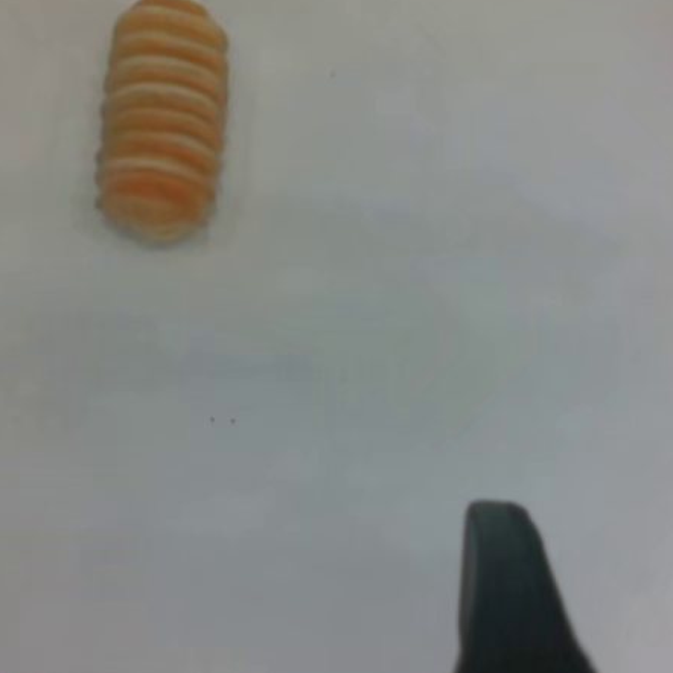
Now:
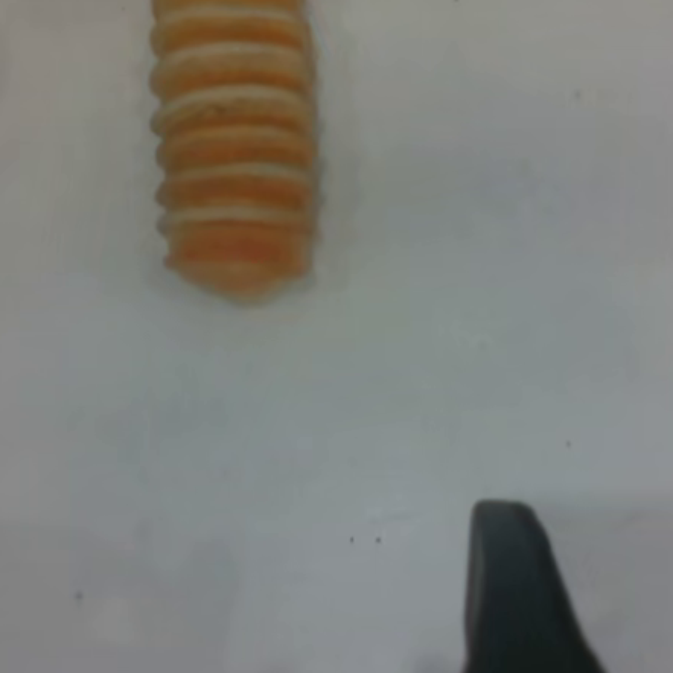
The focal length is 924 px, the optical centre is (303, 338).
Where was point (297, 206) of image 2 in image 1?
[205, 172]
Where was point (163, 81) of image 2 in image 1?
[115, 79]
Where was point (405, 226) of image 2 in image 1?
[280, 212]
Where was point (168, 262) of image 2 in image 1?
[98, 202]
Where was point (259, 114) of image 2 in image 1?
[186, 107]
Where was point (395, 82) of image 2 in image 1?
[283, 120]
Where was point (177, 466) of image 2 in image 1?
[79, 357]
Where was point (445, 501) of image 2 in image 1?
[287, 400]
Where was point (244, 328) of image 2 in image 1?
[148, 265]
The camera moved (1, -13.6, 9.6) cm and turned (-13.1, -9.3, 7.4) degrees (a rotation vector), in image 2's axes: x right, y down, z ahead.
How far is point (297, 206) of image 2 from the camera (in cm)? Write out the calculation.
In image 1: (205, 172)
Lens distortion: small
Without the rotation = (205, 172) rotated by (13.1, 9.3, -7.4) degrees = (318, -52)
Shift in y = -52 - 206 = -258 px
Pixels from centre = -52 - 338 = -390 px
Depth = (focal length * move down - pixels from centre * move ahead) / shift = (924 * (-13.6) - (-390) * 9.6) / (-258) = (-12566.4 - (-3744)) / (-258) = -8822.4 / (-258) = 34.2 cm
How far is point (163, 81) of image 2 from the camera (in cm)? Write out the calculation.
In image 1: (115, 79)
Lens distortion: small
Without the rotation = (115, 79) rotated by (13.1, 9.3, -7.4) degrees = (209, -140)
Shift in y = -140 - 81 = -221 px
Pixels from centre = -140 - 338 = -478 px
Depth = (focal length * move down - pixels from centre * move ahead) / shift = (924 * (-13.6) - (-478) * 9.6) / (-221) = (-12566.4 - (-4588.8)) / (-221) = -7977.6 / (-221) = 36.1 cm
